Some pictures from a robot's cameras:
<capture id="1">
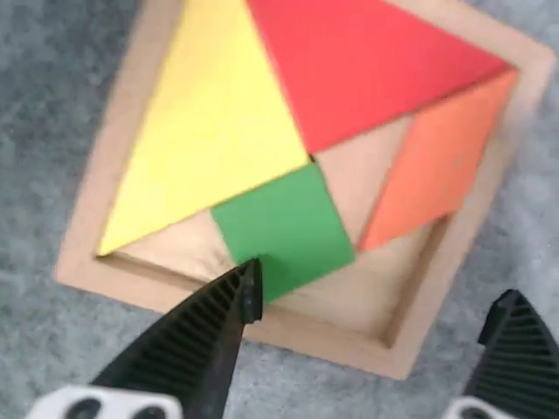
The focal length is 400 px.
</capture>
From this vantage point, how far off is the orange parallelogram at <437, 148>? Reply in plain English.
It's roughly 13.6 cm from the lens.
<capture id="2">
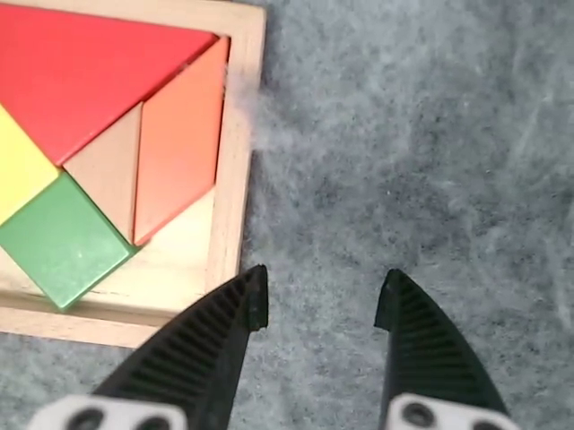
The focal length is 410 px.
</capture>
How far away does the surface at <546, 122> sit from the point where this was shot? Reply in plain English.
14.6 cm from the camera.
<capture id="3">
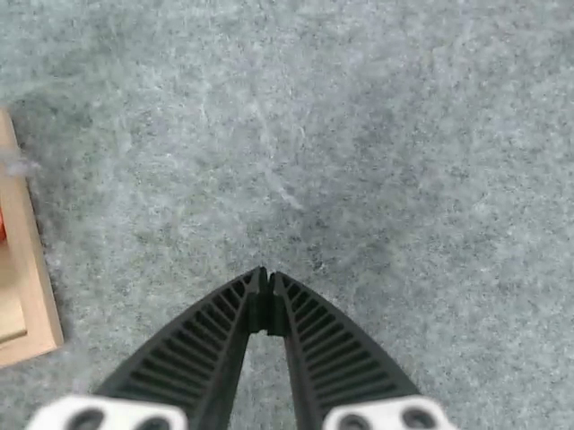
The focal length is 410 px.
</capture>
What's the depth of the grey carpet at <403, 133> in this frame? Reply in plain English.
Depth: 21.8 cm.
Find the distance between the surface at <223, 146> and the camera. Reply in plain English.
Its depth is about 21.2 cm.
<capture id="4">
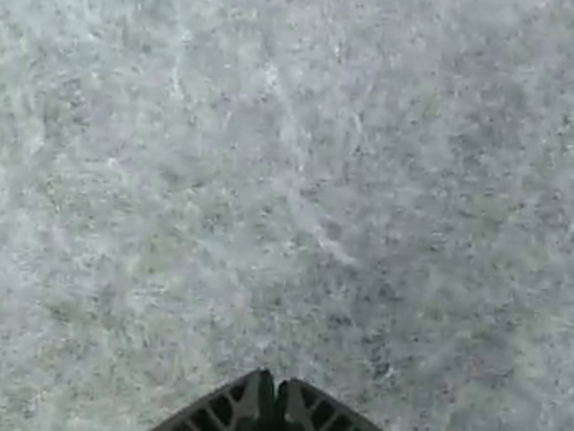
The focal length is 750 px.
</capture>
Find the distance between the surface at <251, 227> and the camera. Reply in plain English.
Around 20.8 cm.
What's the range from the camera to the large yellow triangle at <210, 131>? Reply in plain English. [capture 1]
It's roughly 12.8 cm from the lens.
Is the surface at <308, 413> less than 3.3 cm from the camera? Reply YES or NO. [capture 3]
NO
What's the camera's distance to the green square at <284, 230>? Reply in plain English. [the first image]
Close to 13.6 cm.
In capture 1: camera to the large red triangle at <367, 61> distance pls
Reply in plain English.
About 13.1 cm from the camera.
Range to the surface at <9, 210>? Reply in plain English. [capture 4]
Depth: 20.9 cm.
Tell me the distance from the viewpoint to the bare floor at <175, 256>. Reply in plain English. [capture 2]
About 15.7 cm.
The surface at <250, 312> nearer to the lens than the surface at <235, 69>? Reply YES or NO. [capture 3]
YES
